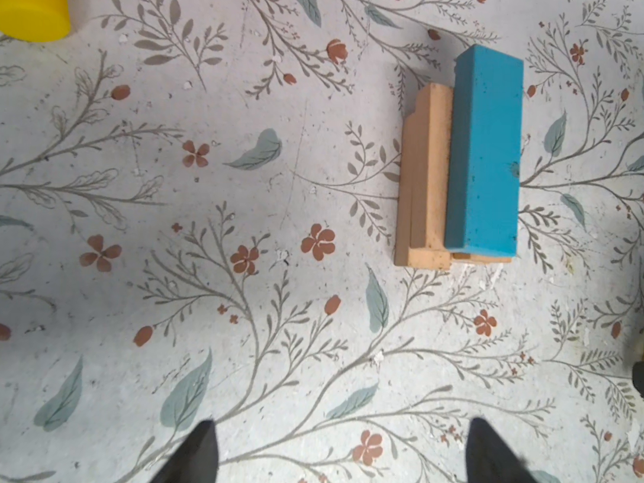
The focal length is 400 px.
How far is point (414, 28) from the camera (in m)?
0.227
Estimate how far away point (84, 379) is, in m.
0.158
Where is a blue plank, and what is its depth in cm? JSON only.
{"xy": [488, 73], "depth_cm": 18.6}
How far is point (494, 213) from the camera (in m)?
0.179
